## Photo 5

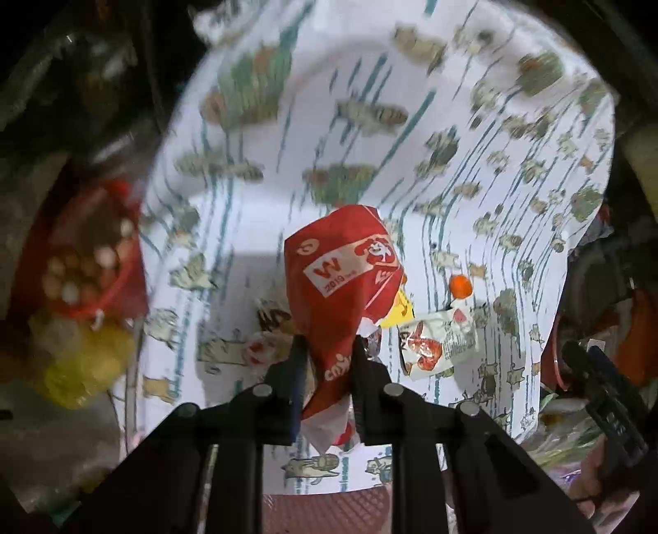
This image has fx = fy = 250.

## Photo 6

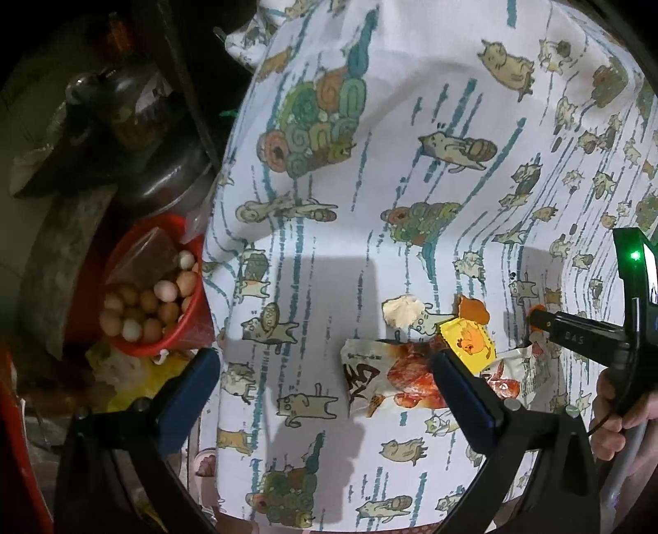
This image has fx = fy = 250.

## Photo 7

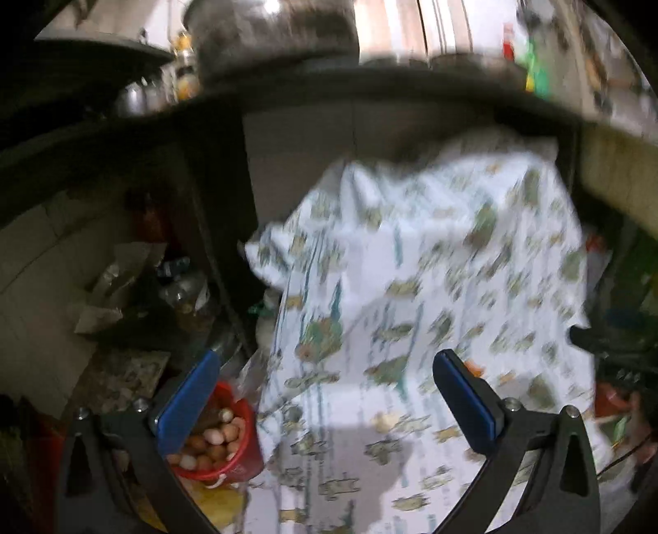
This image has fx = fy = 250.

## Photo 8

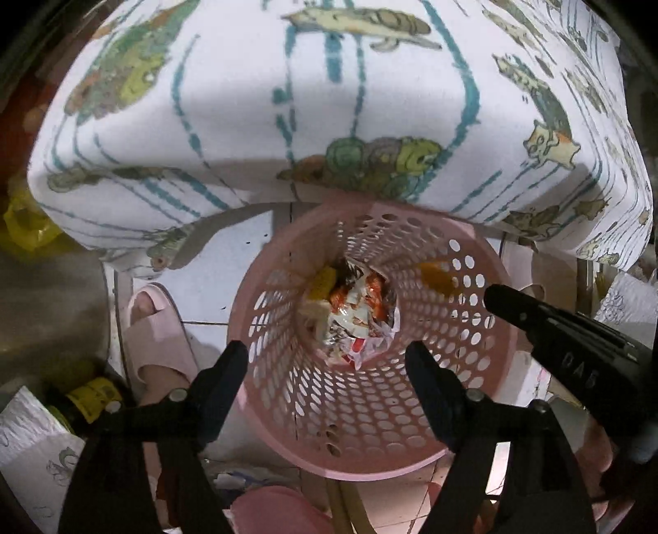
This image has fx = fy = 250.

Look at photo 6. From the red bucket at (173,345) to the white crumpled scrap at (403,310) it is 30.5 cm.
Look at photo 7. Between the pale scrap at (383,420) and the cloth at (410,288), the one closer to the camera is the cloth.
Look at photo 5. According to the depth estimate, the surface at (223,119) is 14.0 cm from the camera.
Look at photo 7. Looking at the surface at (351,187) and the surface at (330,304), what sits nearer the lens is the surface at (330,304).
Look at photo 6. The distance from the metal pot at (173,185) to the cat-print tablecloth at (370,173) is 35.7 cm.
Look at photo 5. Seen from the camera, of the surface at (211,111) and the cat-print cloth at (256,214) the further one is the cat-print cloth at (256,214).
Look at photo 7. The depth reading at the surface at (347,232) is 27.5 cm.
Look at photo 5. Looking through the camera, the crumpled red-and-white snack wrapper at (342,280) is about 11.0 cm away.
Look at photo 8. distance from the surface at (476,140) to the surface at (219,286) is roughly 37.9 cm
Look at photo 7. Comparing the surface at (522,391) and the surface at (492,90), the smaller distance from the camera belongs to the surface at (492,90).
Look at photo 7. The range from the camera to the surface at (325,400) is 37.1 cm.
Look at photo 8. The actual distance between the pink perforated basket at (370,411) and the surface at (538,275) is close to 38.4 cm.
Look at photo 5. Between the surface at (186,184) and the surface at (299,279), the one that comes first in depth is the surface at (299,279).
